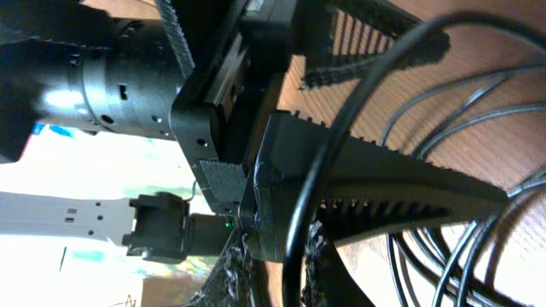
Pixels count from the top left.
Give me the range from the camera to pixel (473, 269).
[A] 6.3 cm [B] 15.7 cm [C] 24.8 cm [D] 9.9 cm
[B] 15.7 cm
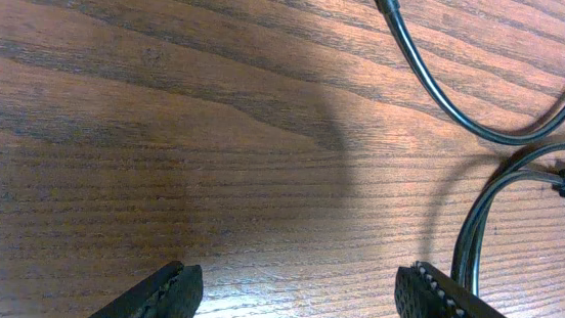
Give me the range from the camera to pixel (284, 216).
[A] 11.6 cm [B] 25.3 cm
[A] 11.6 cm
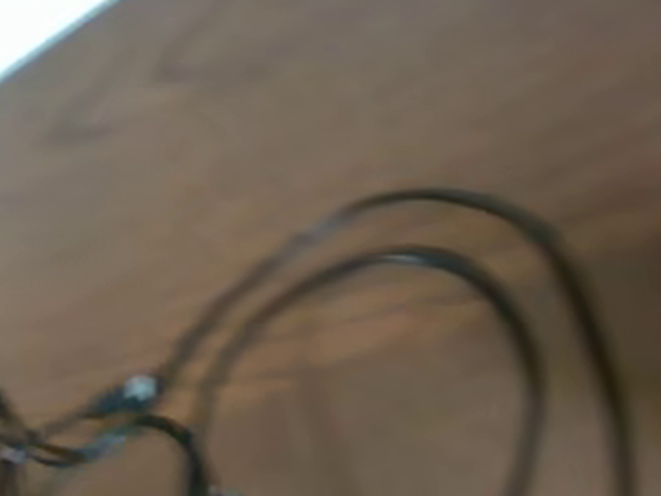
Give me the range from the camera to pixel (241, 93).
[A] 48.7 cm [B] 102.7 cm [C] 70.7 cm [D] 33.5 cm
[A] 48.7 cm
